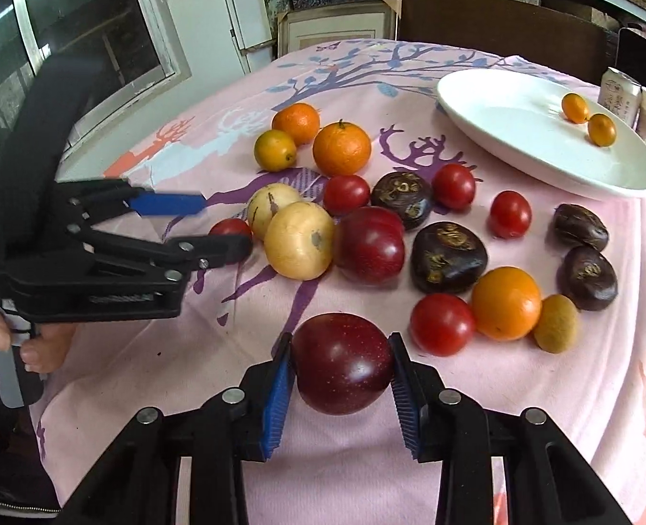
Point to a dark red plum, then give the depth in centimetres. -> x=343, y=363, 9.6 cm
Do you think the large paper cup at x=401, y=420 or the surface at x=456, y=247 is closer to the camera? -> I'd need a view that shows the large paper cup, and this one doesn't.
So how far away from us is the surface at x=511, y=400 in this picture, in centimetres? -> Looks like 10.4 cm.
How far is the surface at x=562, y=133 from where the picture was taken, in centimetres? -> Looks like 21.3 cm.
